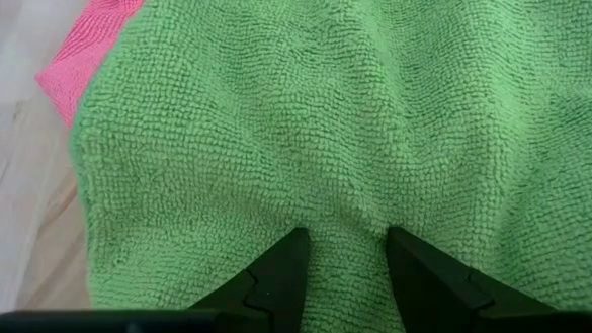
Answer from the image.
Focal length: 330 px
Q: Looking at the image, how far left or right of the fingertips is the green towel located at (345, 117) in centimetres?
A: Left by 0.2 centimetres
Q: Gripper needs to face the pink towel located at (64, 77). What's the shift across and up/down in centimetres?
A: Left by 11.4 centimetres, then up by 5.0 centimetres
Q: Approach-axis distance from fingertips to the green towel located at (345, 117), please. Answer in centimetres.
A: 1.8 centimetres
